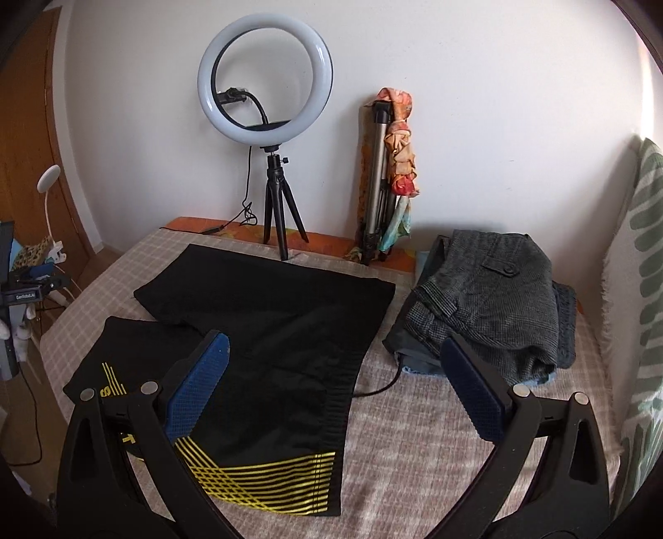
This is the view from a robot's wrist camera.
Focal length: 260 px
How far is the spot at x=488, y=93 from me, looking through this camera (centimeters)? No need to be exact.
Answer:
Close to 30 centimeters.
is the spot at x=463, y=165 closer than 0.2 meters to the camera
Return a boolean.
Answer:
false
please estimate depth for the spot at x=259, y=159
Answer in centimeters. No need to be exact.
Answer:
Somewhere near 53 centimeters.
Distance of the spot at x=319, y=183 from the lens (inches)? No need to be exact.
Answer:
Looks like 20 inches.
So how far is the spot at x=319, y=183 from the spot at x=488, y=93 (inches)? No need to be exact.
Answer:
15 inches or so.
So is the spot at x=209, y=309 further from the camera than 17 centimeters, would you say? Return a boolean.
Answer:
true
